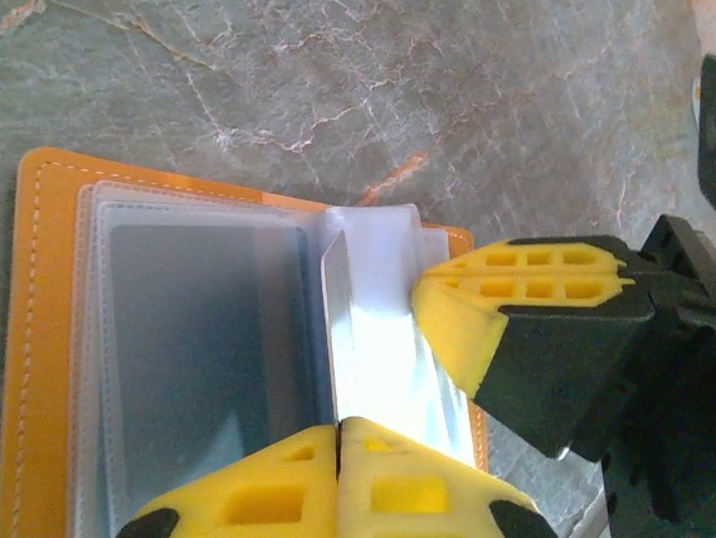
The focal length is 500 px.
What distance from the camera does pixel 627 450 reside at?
152mm

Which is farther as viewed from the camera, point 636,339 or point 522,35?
point 522,35

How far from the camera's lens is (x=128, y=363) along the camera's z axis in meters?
0.112

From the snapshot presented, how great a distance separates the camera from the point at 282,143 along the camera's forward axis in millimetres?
152

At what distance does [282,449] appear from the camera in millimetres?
79

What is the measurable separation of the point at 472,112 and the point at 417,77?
0.126ft

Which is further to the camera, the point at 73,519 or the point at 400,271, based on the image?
the point at 400,271

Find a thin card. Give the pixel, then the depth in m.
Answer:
(334, 324), 0.141 m

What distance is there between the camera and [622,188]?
344 millimetres

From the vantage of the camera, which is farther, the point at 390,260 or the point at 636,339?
the point at 390,260

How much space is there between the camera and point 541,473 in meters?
0.235

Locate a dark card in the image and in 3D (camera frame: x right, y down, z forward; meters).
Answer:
(198, 352), at (-0.040, 0.021, 0.124)

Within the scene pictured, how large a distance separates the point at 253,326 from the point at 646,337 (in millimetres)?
106

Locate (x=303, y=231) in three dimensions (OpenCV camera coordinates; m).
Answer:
(-0.017, -0.012, 0.151)

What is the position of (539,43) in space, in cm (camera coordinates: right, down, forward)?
(10.2, -12.7, 28.0)

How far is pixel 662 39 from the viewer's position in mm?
450

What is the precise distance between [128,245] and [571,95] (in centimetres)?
28.1

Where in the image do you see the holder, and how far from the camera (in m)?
(52, 338), 0.102 m

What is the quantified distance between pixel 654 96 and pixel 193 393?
450 mm

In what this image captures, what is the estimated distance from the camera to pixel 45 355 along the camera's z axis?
0.331ft
